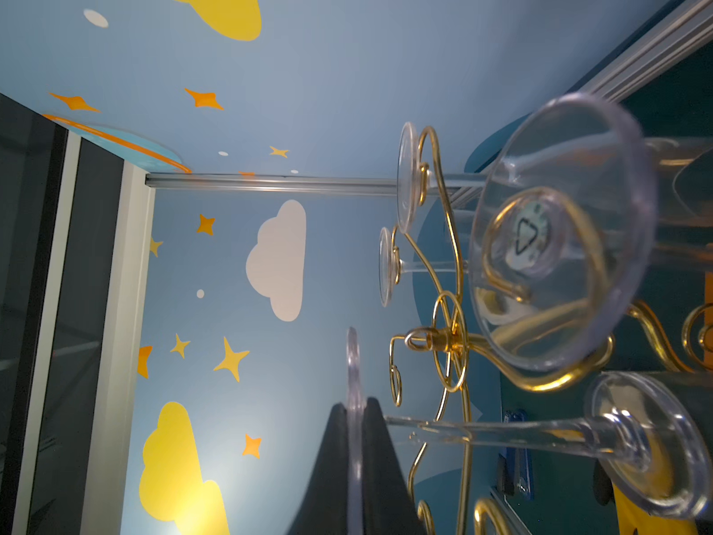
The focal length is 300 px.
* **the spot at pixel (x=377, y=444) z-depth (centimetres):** 7.7
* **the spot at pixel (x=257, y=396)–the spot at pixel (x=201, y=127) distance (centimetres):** 62.3
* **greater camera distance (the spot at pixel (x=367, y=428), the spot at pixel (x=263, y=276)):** spot at pixel (x=263, y=276)
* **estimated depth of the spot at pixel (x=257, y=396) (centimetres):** 80.8
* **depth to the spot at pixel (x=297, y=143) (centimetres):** 61.0
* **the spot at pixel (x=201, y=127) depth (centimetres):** 54.0
